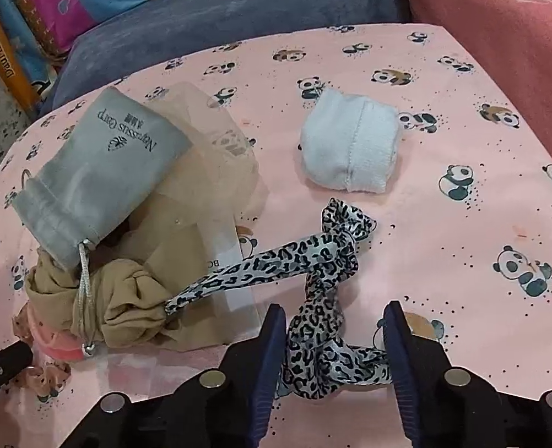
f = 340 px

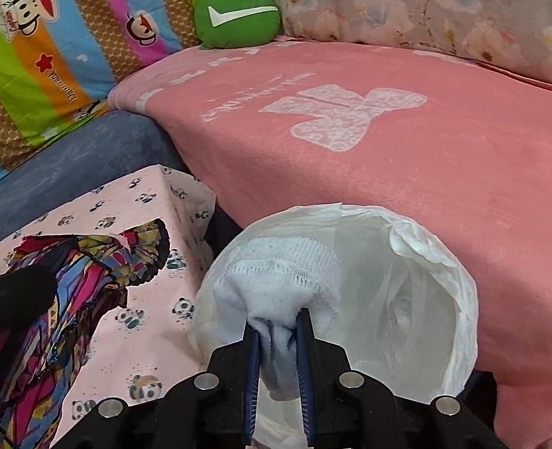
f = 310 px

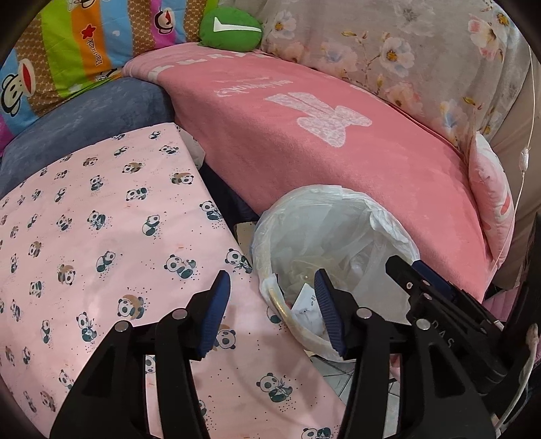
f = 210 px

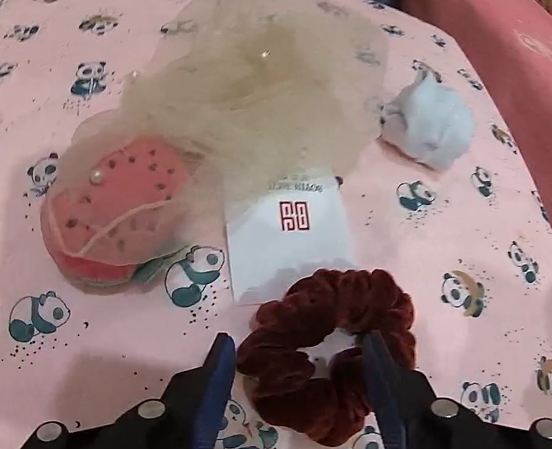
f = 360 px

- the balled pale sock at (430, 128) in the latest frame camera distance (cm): 21
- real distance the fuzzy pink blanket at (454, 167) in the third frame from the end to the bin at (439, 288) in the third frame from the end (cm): 17
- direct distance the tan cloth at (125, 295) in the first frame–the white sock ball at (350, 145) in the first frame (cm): 14
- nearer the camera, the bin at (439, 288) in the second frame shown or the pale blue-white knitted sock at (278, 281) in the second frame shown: pale blue-white knitted sock
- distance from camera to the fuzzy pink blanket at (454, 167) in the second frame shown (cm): 35
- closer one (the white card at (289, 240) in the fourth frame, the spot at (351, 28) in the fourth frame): white card at (289, 240) in the fourth frame
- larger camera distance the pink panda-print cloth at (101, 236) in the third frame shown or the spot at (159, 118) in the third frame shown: spot at (159, 118) in the third frame shown
